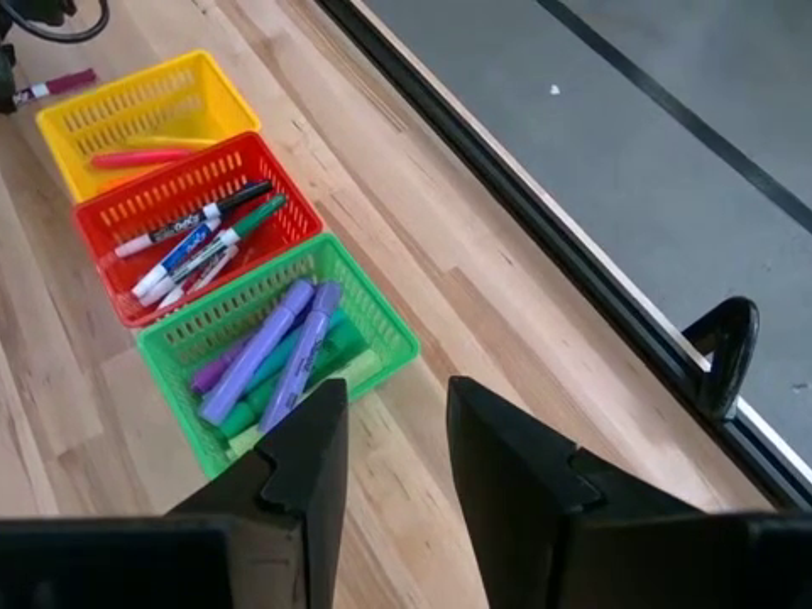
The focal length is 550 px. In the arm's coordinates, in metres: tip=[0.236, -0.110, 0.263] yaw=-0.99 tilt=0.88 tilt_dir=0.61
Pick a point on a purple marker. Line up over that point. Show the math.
Purple marker: pixel (222, 400)
Spot straight below the gripper: (377, 546)
Gap right in the picture ≈ -0.100 m
Gap up in the picture ≈ 0.082 m
Picture right, in the arm's axes = (cos(yaw), sin(yaw)) = (cos(-0.99), sin(-0.99)) = (0.549, -0.836)
Picture up, in the arm's axes = (-sin(yaw), cos(yaw)) = (0.836, 0.549)
Move = gap right · picture right + gap up · picture up = -0.100 · (0.549, -0.836) + 0.082 · (0.836, 0.549) = (0.014, 0.129) m
Goal = tip + move = (0.236, -0.110) + (0.014, 0.129) = (0.250, 0.019) m
Distance to move = √(0.014² + 0.129²) = 0.130 m
Lined up before the move (within 0.02 m)? 0.130 ≥ 0.02, so no
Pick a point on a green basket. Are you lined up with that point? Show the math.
Green basket: pixel (188, 339)
Spot straight below the gripper: (377, 546)
Gap right in the picture ≈ -0.130 m
Gap up in the picture ≈ 0.127 m
Picture right, in the arm's axes = (cos(yaw), sin(yaw)) = (cos(-0.99), sin(-0.99)) = (0.549, -0.836)
Picture up, in the arm's axes = (-sin(yaw), cos(yaw)) = (0.836, 0.549)
Move = gap right · picture right + gap up · picture up = -0.130 · (0.549, -0.836) + 0.127 · (0.836, 0.549) = (0.035, 0.178) m
Goal = tip + move = (0.236, -0.110) + (0.035, 0.178) = (0.271, 0.068) m
Distance to move = √(0.035² + 0.178²) = 0.181 m
Lined up (within 0.02 m)? 0.181 ≥ 0.02, so no
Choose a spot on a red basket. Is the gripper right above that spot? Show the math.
Red basket: pixel (168, 193)
Spot straight below the gripper: (377, 546)
Gap right in the picture ≈ -0.161 m
Gap up in the picture ≈ 0.248 m
Picture right, in the arm's axes = (cos(yaw), sin(yaw)) = (cos(-0.99), sin(-0.99)) = (0.549, -0.836)
Picture up, in the arm's axes = (-sin(yaw), cos(yaw)) = (0.836, 0.549)
Move = gap right · picture right + gap up · picture up = -0.161 · (0.549, -0.836) + 0.248 · (0.836, 0.549) = (0.119, 0.271) m
Goal = tip + move = (0.236, -0.110) + (0.119, 0.271) = (0.355, 0.161) m
Distance to move = √(0.119² + 0.271²) = 0.296 m
Lined up (within 0.02 m)? 0.296 ≥ 0.02, so no
